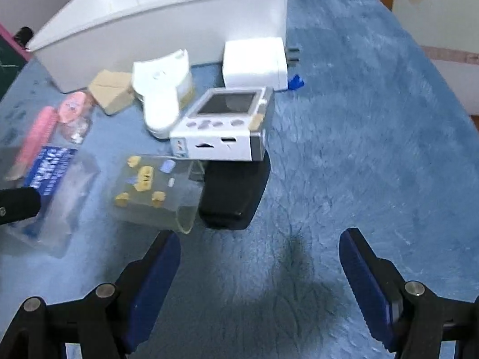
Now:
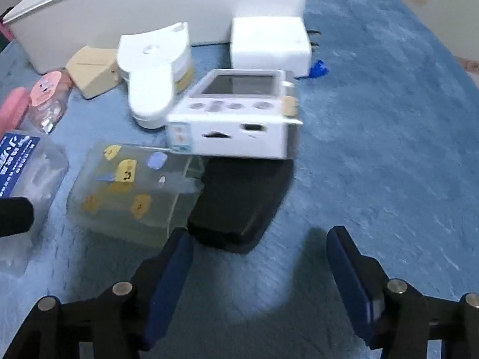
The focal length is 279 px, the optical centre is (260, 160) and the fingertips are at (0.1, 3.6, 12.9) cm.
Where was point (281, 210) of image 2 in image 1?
[261, 197]
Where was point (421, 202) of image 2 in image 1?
[377, 190]
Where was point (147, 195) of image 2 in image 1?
[162, 192]
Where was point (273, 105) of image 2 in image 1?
[244, 122]
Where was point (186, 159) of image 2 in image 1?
[189, 164]
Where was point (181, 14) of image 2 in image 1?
[182, 41]
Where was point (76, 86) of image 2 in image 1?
[98, 105]
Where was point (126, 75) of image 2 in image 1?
[140, 97]
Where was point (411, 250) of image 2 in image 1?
[364, 227]
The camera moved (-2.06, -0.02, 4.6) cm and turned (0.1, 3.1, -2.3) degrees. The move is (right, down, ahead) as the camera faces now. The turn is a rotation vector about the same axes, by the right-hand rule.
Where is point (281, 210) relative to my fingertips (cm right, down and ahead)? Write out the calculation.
Same point in image 1: (261, 197)
Lens distortion: small
Without the rotation = (261, 197) rotated by (-0.1, -3.1, 2.3) degrees = (244, 197)
Shift in x = 244 - 281 = -37 px
Pixels from centre = 244 - 260 = -16 px
Depth = (focal length * move right - pixels from centre * move ahead) / shift = (279 * (-2.06) - (-16) * 4.6) / (-37) = (-574.74 - (-73.6)) / (-37) = -501.14 / (-37) = 13.5 cm
Right of the camera = (x - centre x) * depth / focal length = (281 - 260) * 13.5 / 279 = 1.0 cm
Down from the camera = (y - centre y) * depth / focal length = (210 - 160) * 13.5 / 279 = 2.4 cm
From the fingertips = (right, down, depth) - fingertips = (1.0, 2.4, 13.5) - (0.1, 3.6, 12.9) = (0.9, -1.2, 0.6) cm
Between the fingers? maybe
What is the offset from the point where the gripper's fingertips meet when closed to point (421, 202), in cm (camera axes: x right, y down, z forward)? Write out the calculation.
Same point in image 1: (377, 190)
Lens distortion: too large to triangulate
Depth by eye ~ 13.6 cm
Right of the camera ~ 9.0 cm
Down from the camera ~ 2.3 cm
From the fingertips = (right, down, depth) - fingertips = (9.0, 2.3, 13.6) - (0.1, 3.6, 12.9) = (8.9, -1.3, 0.7) cm
Between the fingers? no
